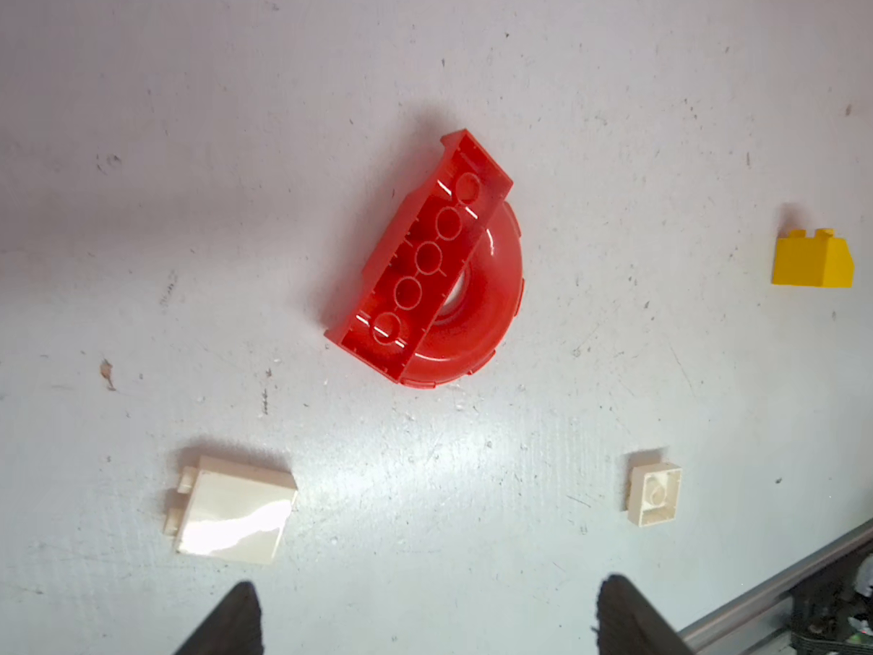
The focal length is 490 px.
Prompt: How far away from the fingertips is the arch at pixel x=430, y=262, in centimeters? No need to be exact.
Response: 13 centimeters.

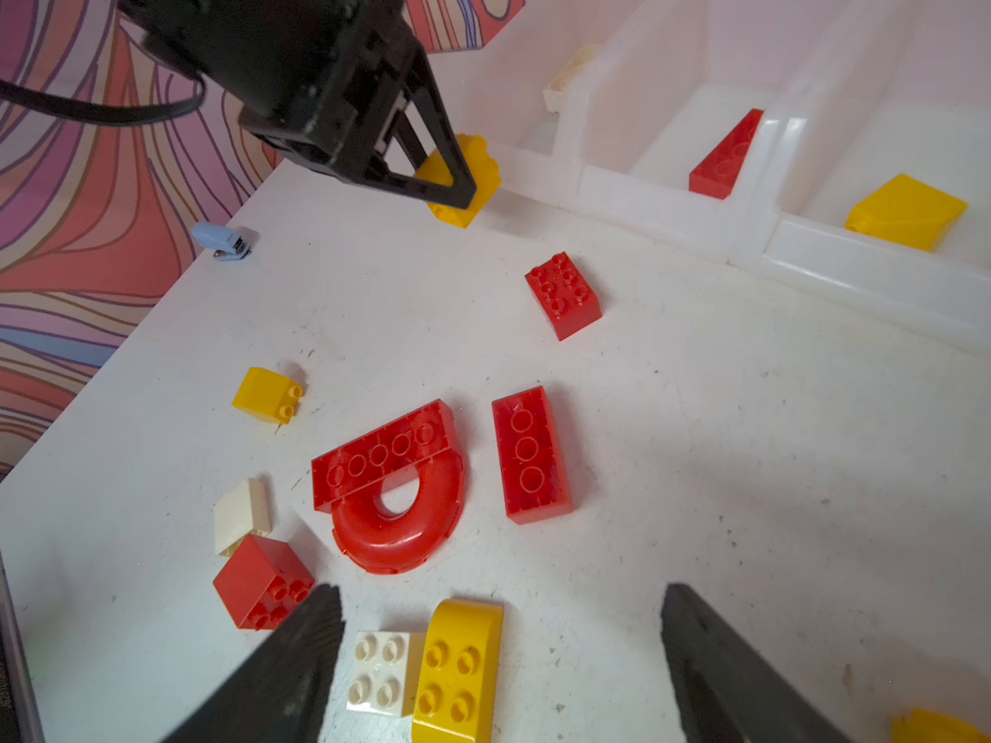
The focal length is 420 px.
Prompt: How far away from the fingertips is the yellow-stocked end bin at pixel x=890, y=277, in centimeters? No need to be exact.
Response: 22 centimeters.

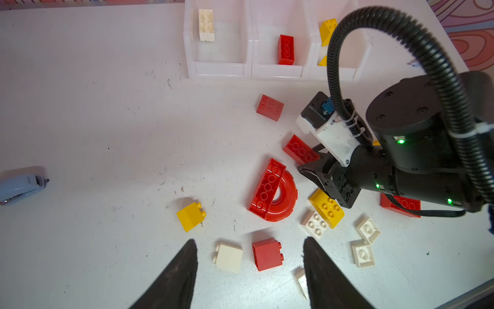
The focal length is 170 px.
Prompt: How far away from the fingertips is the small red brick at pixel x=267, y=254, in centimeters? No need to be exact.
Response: 20 centimeters.

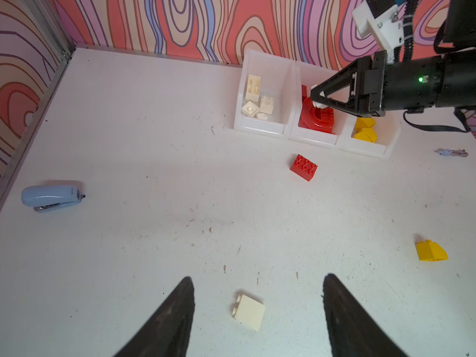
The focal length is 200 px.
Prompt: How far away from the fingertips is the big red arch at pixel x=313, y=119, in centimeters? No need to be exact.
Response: 42 centimeters.

